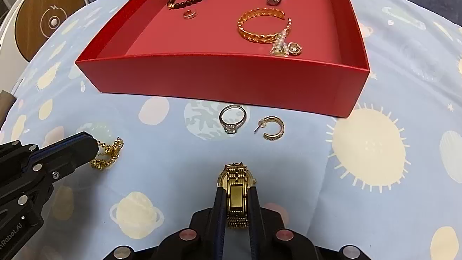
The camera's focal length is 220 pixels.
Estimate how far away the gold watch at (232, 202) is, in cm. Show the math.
Actual size ≈ 4.0 cm
Opposite edges: (228, 226), (240, 162)
Size in the image = √((240 - 228)² + (226 - 162)²) = 65 px
Distance = focal length × actual size / size in the image = 220 × 4.0 / 65 = 13.5 cm
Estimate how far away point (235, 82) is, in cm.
14.3
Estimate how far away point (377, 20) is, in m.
0.188
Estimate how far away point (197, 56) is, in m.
0.127
